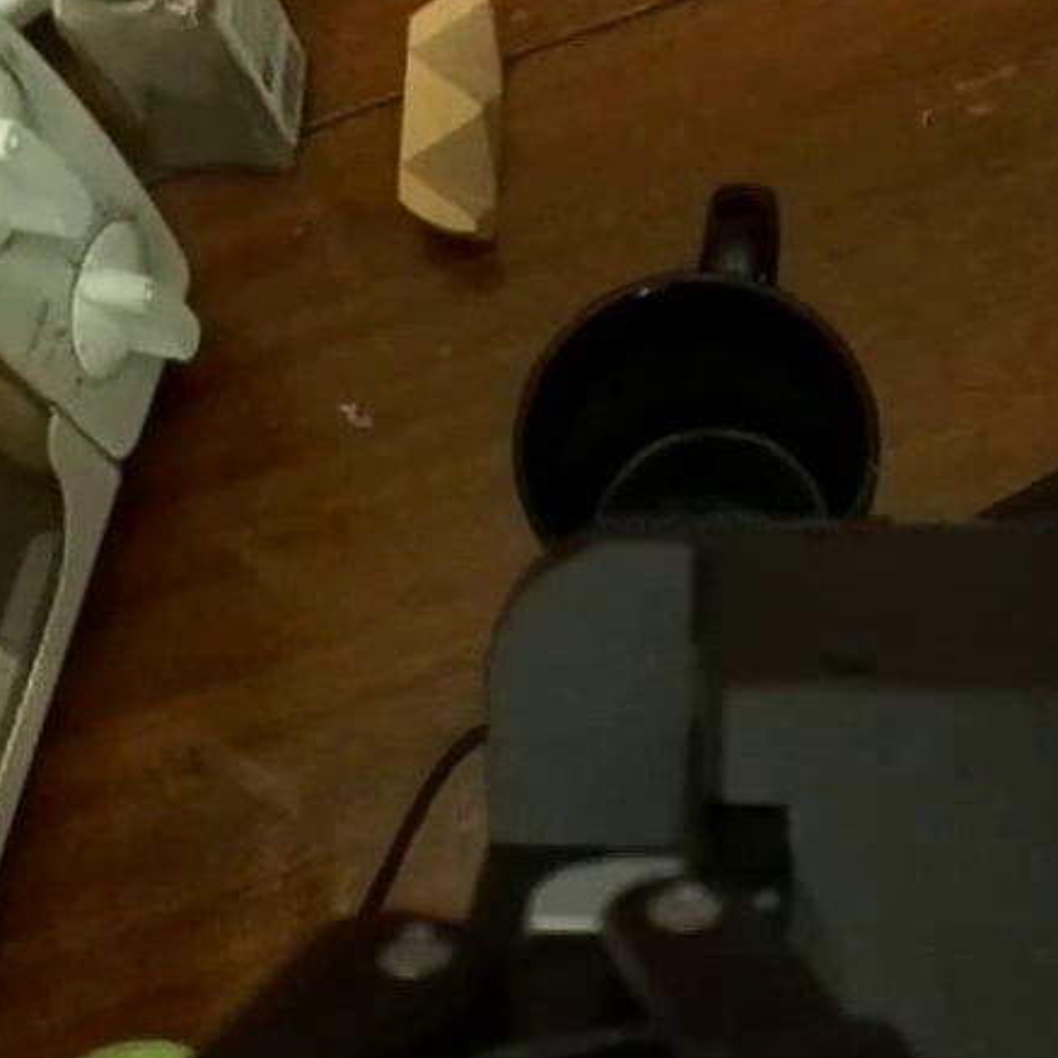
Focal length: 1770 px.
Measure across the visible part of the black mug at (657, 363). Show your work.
Actual size ≈ 7.2 cm
Endpoints: (531, 374), (844, 347)
Size in pixels = √((844 − 531)² + (374 − 347)²) = 314 px
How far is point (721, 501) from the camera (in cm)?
48.5
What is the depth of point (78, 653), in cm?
49.2
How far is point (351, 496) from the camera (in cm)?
49.7
